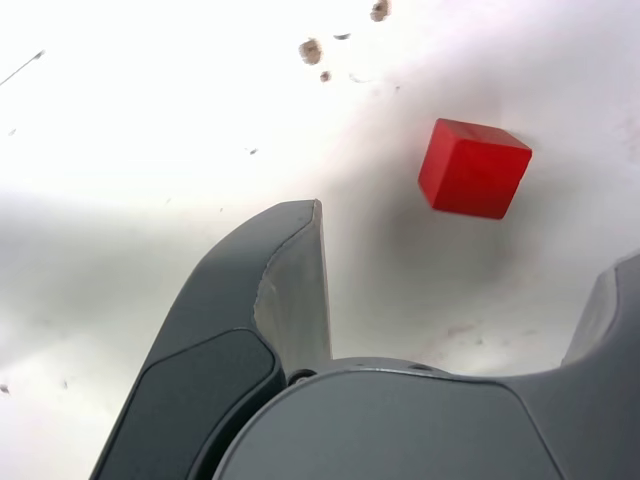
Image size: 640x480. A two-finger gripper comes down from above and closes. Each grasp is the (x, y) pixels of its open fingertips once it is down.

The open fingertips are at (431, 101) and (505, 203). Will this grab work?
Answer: Yes

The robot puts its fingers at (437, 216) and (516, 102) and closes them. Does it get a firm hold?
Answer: Yes

